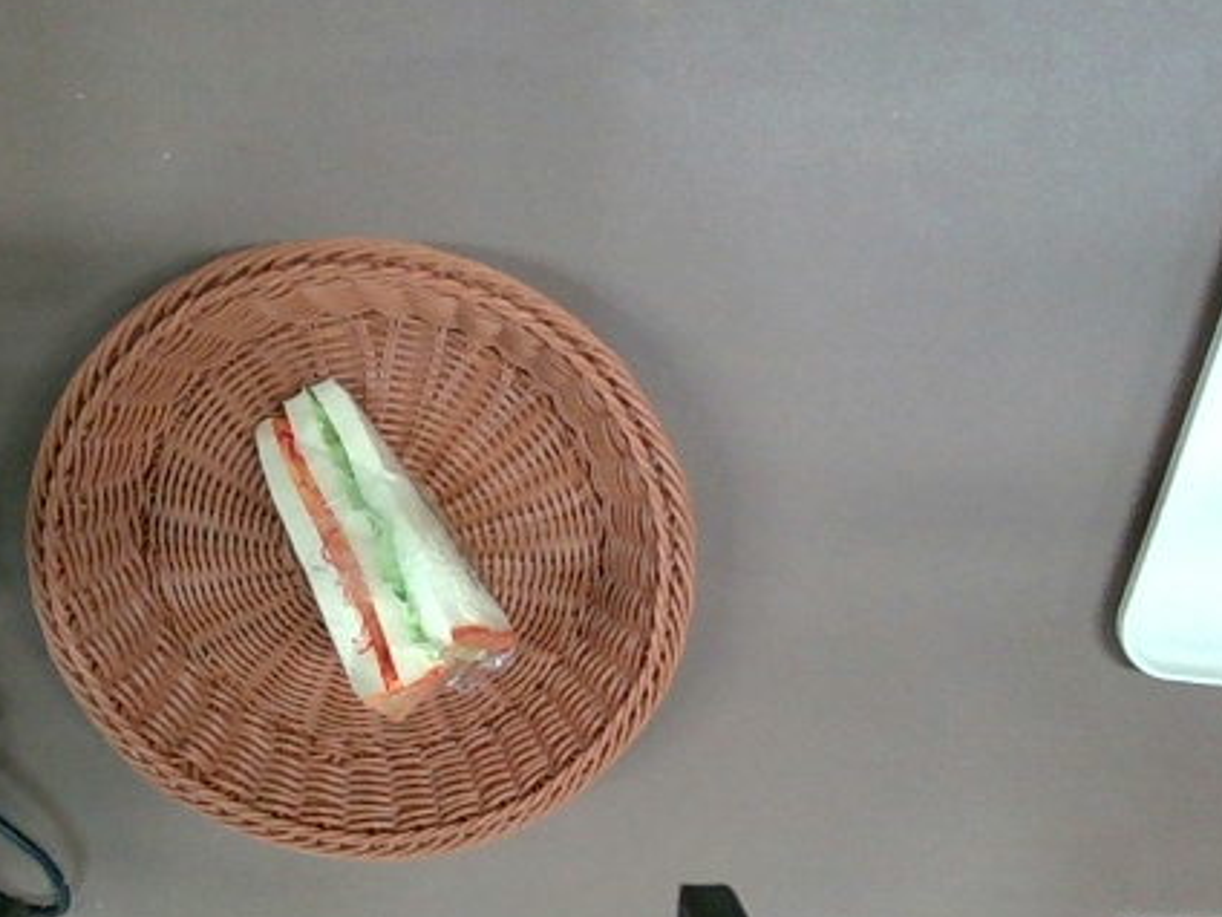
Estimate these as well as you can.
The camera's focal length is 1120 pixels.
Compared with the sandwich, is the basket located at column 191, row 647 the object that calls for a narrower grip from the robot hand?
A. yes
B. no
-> B
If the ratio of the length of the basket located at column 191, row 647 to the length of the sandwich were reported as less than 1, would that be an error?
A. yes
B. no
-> A
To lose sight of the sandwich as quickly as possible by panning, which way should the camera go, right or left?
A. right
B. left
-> A
